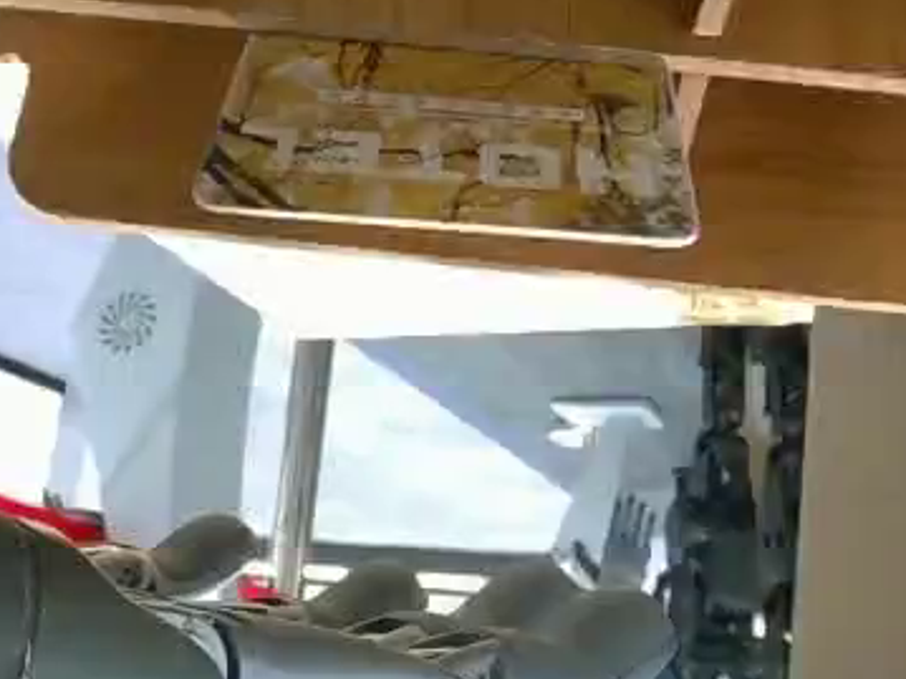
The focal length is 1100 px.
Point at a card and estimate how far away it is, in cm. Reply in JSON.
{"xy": [450, 140], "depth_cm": 13.4}
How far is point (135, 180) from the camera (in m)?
0.168
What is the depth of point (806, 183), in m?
0.184
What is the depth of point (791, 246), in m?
0.179
